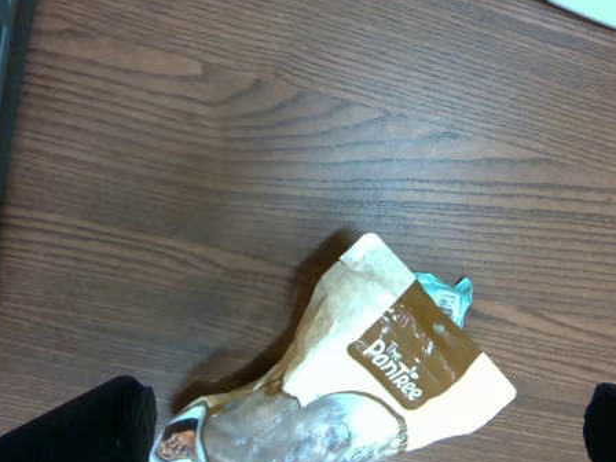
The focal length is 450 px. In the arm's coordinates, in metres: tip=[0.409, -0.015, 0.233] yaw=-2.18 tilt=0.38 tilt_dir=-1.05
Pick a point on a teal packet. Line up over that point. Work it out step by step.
Teal packet: at (453, 297)
Spot straight below the gripper: (309, 253)
Error right in the picture ≈ 0.104 m
Error up in the picture ≈ -0.031 m
Picture right, in the arm's axes = (cos(yaw), sin(yaw)) = (cos(-2.18), sin(-2.18)) = (-0.572, -0.820)
Picture up, in the arm's axes = (-sin(yaw), cos(yaw)) = (0.820, -0.572)
Move = error right · picture right + error up · picture up = 0.104 · (-0.572, -0.820) + (-0.031) · (0.820, -0.572) = (-0.085, -0.068) m
Goal = tip + move = (0.409, -0.015) + (-0.085, -0.068) = (0.324, -0.083) m
Distance to move = √((-0.085)² + (-0.068)²) = 0.109 m
Lined up already (within 0.02 m)? 0.109 ≥ 0.02, so no
